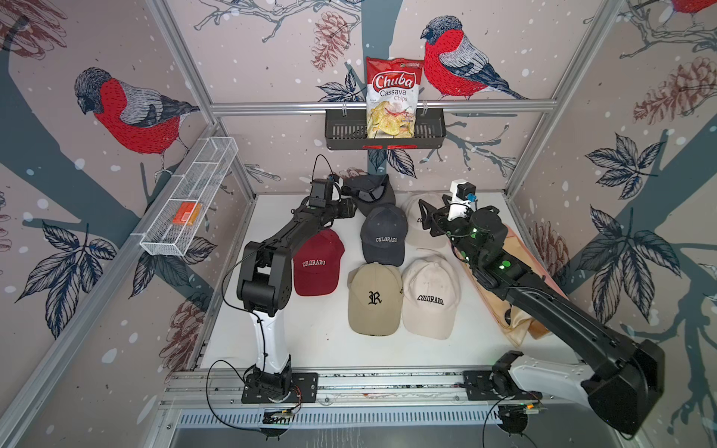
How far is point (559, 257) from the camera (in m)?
0.97
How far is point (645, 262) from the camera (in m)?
0.68
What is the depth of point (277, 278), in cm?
53.0
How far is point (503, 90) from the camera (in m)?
0.94
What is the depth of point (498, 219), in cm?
53.4
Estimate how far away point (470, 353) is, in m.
0.81
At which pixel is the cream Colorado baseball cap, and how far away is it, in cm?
(432, 290), 86.2 cm
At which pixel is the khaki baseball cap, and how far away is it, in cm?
(375, 289), 85.8 cm
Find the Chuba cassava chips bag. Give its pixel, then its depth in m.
(392, 84), 0.862 m
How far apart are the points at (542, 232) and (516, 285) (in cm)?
69.5
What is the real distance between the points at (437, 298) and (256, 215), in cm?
80.5
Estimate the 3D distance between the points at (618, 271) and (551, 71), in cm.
64.4
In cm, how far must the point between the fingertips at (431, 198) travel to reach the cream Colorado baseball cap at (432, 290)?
32.0
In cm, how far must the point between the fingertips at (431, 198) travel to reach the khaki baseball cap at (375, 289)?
34.5
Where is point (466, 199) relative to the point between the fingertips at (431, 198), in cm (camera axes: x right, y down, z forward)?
4.3, 1.1, -13.8
